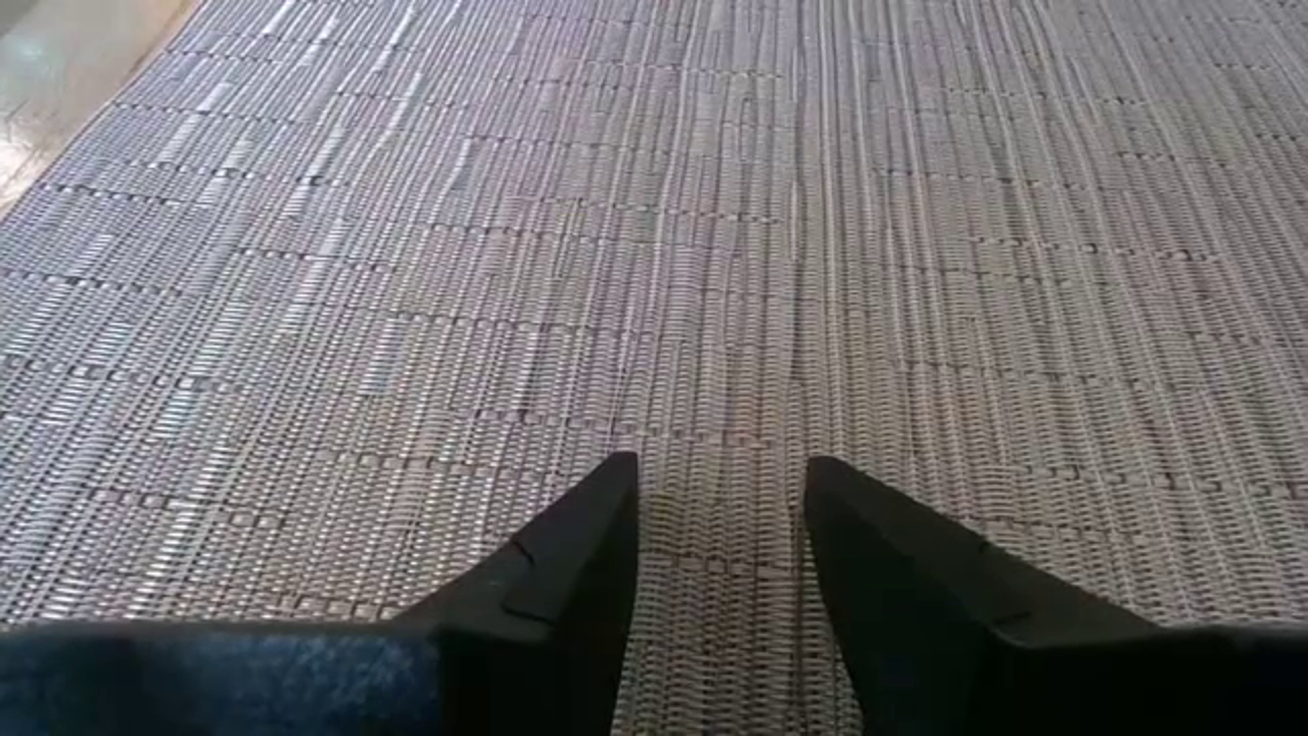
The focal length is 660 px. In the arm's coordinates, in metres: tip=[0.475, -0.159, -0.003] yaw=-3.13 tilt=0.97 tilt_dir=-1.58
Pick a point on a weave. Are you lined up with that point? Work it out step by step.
Weave: pixel (716, 411)
Where the gripper would land if it went straight down: (713, 521)
Offset right in the picture ~ 0.001 m
Offset up in the picture ~ 0.023 m
Picture right, in the arm's axes = (cos(yaw), sin(yaw)) = (cos(-3.13), sin(-3.13)) = (-1.000, -0.012)
Picture up, in the arm's axes = (-sin(yaw), cos(yaw)) = (0.012, -1.000)
Move = offset right * picture right + offset up * picture up = 0.001 * (-1.000, -0.012) + 0.023 * (0.012, -1.000) = (-0.001, -0.023) m
Target = tip + move = (0.475, -0.159) + (-0.001, -0.023) = (0.474, -0.182) m
Length of the move = sqrt((-0.001)**2 + (-0.023)**2) = 0.023 m
Lined up (within 0.02 m)? 0.023 >= 0.02, so no
